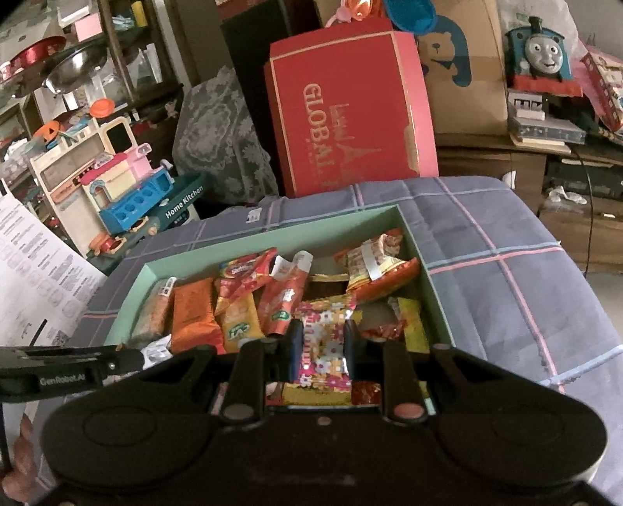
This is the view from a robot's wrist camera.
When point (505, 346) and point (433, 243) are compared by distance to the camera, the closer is point (505, 346).
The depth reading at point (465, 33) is 17 in.
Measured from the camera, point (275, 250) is 15 in away.
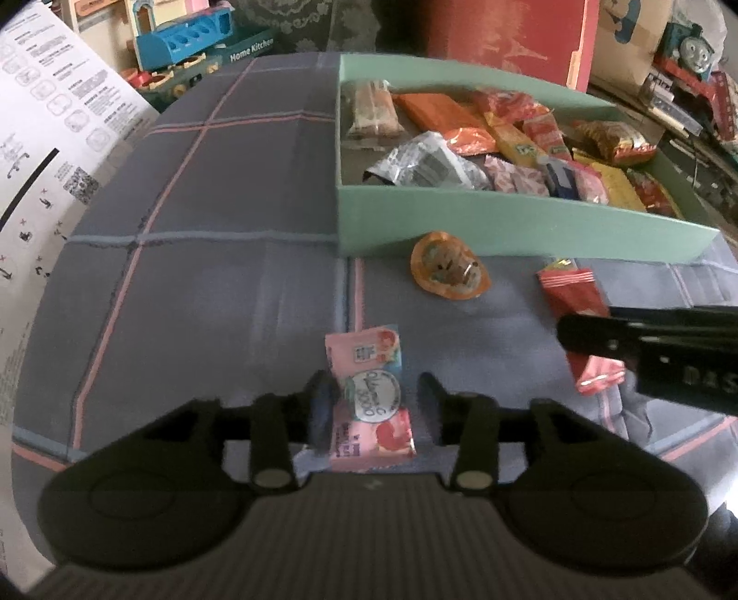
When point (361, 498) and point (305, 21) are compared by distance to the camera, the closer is point (361, 498).
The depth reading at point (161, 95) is 19 in.
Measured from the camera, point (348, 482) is 2 in away.
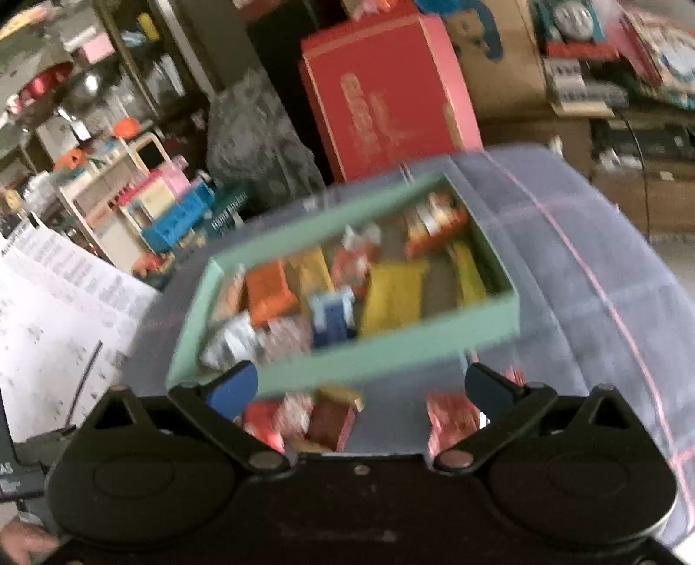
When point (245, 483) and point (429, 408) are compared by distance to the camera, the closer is point (245, 483).
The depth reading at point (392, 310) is 13 in.
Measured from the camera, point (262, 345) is 14 in away.
